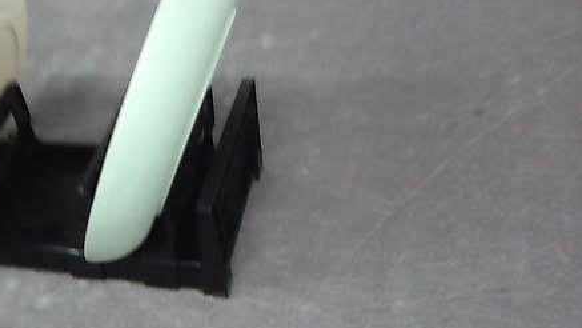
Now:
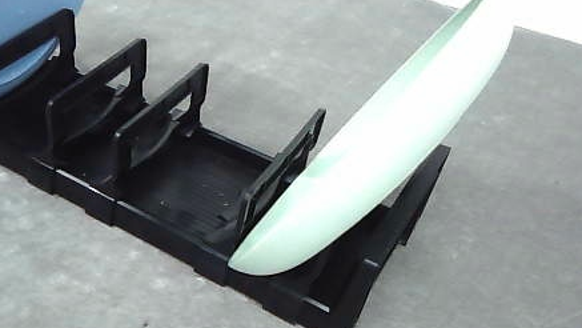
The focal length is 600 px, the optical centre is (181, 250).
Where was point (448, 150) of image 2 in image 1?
[251, 81]
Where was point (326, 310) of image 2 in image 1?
[198, 264]
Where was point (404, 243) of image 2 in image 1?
[257, 178]
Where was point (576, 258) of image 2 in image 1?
[411, 132]
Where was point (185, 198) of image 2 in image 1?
[46, 212]
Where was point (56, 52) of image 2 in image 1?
out of view
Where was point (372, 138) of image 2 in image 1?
[134, 95]
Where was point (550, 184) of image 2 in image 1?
[373, 76]
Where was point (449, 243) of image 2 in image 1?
[298, 162]
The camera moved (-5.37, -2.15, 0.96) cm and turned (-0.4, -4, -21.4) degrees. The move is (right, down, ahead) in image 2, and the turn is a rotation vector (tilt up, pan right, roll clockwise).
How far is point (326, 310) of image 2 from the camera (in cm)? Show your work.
In image 1: (198, 264)
Lens distortion: small
Without the rotation = (198, 264) rotated by (0.4, 4, 21.4) degrees = (234, 273)
Parallax in x = 234 − 326 = -92 px
Pixels from centre = 234 − 181 = 53 px
Depth = (focal length × move right − pixels from centre × move ahead) / parallax = (600 × (-5.37) − 53 × 0.96) / (-92) = (-3222 − 50.88) / (-92) = -3272.88 / (-92) = 35.6 cm
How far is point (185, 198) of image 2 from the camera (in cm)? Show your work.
In image 1: (46, 212)
Lens distortion: small
Without the rotation = (46, 212) rotated by (0.4, 4, 21.4) degrees = (112, 170)
Parallax in x = 112 − 185 = -73 px
Pixels from centre = 112 − 181 = -69 px
Depth = (focal length × move right − pixels from centre × move ahead) / parallax = (600 × (-5.37) − (-69) × 0.96) / (-73) = (-3222 − (-66.24)) / (-73) = -3155.76 / (-73) = 43.2 cm
